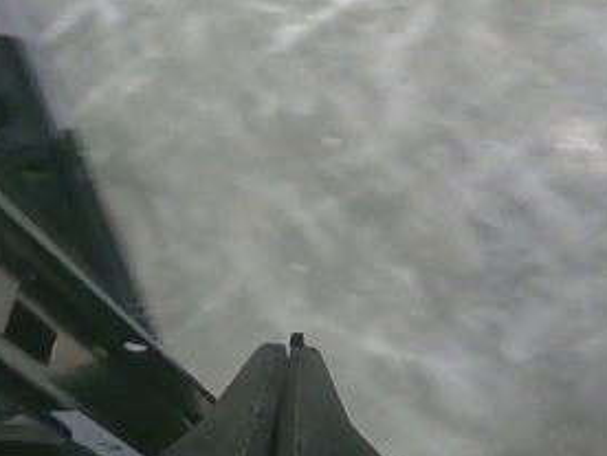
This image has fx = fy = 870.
Find the depth of pixel [194, 95]. Answer in cm. Answer: approximately 34.9 centimetres
Along the viewing direction, how far away is pixel [271, 14]? Answer in cm. Answer: approximately 31.9 centimetres
Estimate the camera's range to pixel [262, 327]. Answer in cm. Answer: approximately 30.9 centimetres
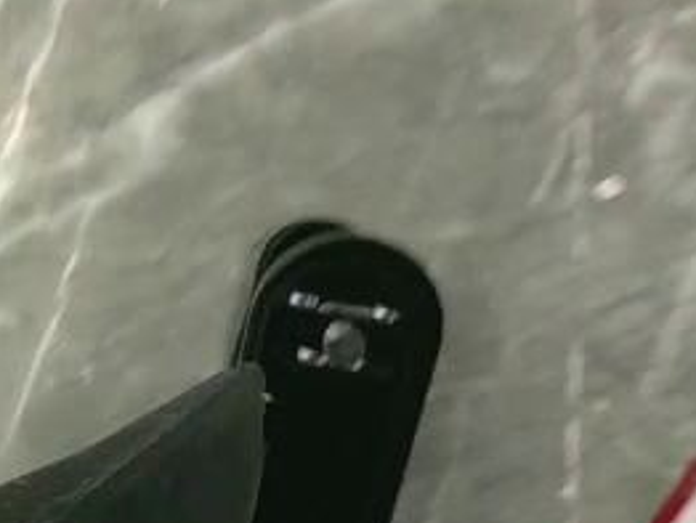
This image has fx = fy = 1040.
Find the depth of pixel [229, 444]. Answer in cm. Answer: approximately 13.7 centimetres
Along the viewing direction, how far away is pixel [633, 489]? Answer in cm. Answer: approximately 28.6 centimetres
Estimate the camera's range to pixel [681, 232]. Answer in cm. Answer: approximately 29.0 centimetres
